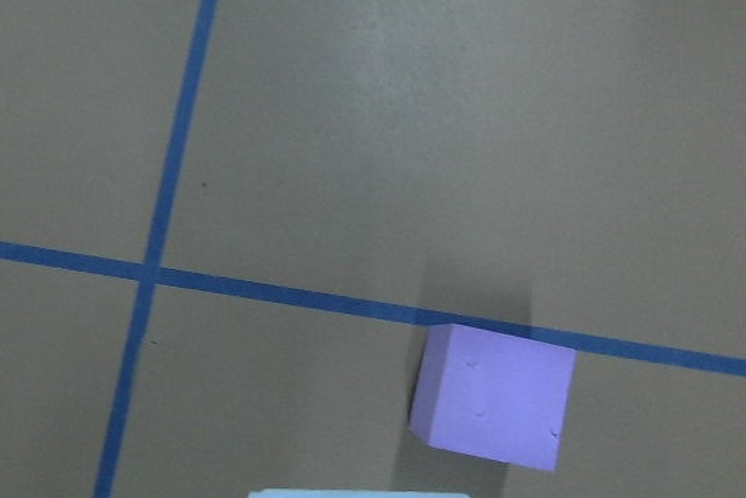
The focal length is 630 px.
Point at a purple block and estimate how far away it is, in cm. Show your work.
Position in the image: (490, 400)
Endpoints: (419, 380), (564, 410)
Size in the image = √((564 - 419)² + (410 - 380)²) = 148 px
Actual size ≈ 7.4 cm
Depth = focal length · actual size / size in the image = 630 · 7.4 / 148 = 31.5 cm
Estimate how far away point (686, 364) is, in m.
0.36
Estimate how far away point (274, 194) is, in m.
0.37
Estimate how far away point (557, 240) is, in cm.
37.0
